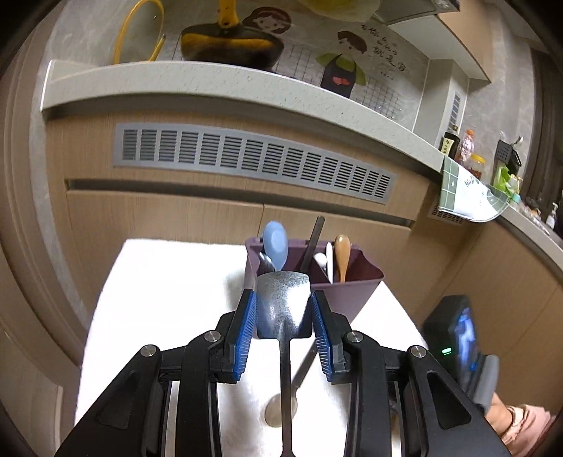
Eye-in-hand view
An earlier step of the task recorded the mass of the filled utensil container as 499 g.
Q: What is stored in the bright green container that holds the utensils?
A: The container is purple, not green.
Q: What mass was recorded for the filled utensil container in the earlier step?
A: The recorded mass of the filled utensil container was 499 g.
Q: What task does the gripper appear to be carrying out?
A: It appears to be handling a metal kitchen utensil, possibly to sort it with the other utensils.
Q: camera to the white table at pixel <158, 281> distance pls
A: 29.8 cm
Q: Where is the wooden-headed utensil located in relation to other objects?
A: The wooden-headed utensil is in the container that stands on the table.
